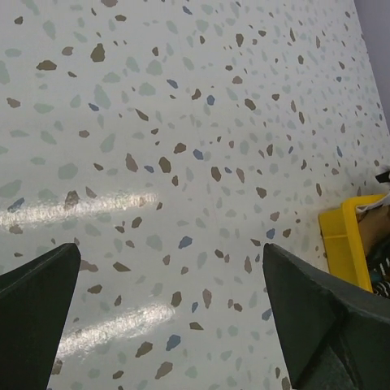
Which is nearer in depth, the yellow bin at (340, 239) or the spot at (193, 182)?
[A] the spot at (193, 182)
[B] the yellow bin at (340, 239)

A

Which is nearer in depth, the spot at (41, 13) or the spot at (40, 364)?
[A] the spot at (41, 13)
[B] the spot at (40, 364)

B

Which is nearer in depth, the spot at (84, 279) or the spot at (2, 336)?
[A] the spot at (84, 279)
[B] the spot at (2, 336)

B

For the log: distance between the yellow bin at (340, 239) and the spot at (2, 336)?
[A] 158.3 cm
[B] 45.5 cm
[C] 84.9 cm

B

Say the depth of the spot at (311, 151).
[A] 34.7 cm
[B] 51.5 cm

B

